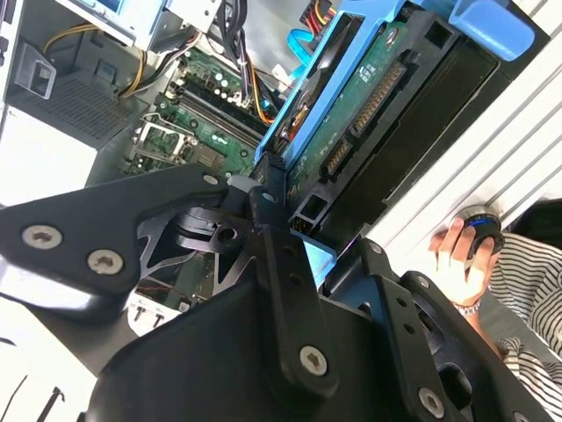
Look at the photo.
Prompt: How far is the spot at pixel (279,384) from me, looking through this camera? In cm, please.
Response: 6.0 cm.

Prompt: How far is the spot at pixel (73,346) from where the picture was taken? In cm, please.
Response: Maybe 5.9 cm.

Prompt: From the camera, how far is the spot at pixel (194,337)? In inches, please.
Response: Roughly 2.5 in from the viewpoint.

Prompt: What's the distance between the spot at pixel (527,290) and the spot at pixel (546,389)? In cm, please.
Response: The distance is about 19.8 cm.

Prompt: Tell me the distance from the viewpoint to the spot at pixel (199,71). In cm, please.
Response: That's 41.4 cm.

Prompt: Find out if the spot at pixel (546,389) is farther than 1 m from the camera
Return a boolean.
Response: false

